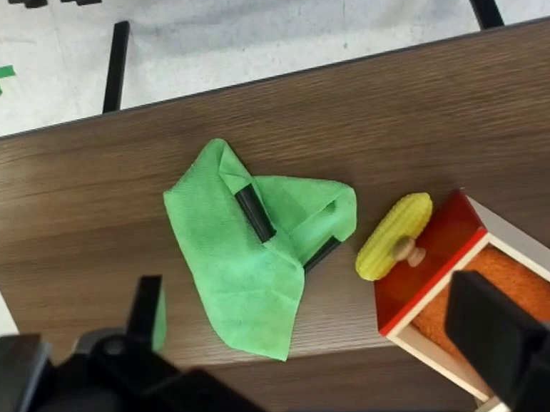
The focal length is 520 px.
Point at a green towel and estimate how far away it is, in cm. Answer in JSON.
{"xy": [248, 277], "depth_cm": 47.7}
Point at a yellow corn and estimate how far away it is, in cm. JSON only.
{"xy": [398, 235], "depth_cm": 44.3}
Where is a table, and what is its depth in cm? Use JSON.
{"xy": [70, 185], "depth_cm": 50.9}
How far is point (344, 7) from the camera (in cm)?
103.0
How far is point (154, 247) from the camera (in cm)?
52.2
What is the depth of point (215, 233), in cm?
46.3
